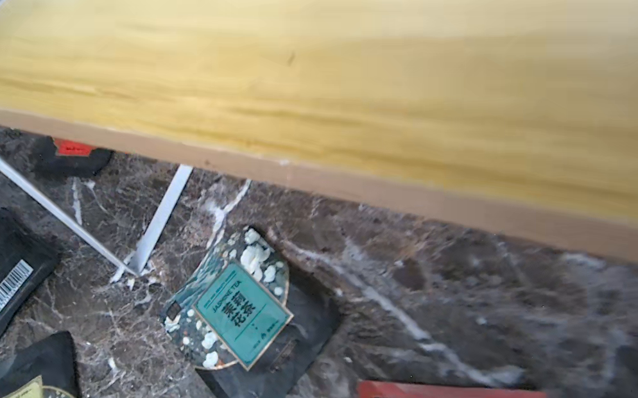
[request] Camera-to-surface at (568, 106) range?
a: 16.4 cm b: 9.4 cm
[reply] b
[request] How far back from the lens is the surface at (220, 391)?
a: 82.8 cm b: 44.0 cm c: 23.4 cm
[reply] c
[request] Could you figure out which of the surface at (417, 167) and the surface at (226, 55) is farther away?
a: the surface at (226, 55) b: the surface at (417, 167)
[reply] a
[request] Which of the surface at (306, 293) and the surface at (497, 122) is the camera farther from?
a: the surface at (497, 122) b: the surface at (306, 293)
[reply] b
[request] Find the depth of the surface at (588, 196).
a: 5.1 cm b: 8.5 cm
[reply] b
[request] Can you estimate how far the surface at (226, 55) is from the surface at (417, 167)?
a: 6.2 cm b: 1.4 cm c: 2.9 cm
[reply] a
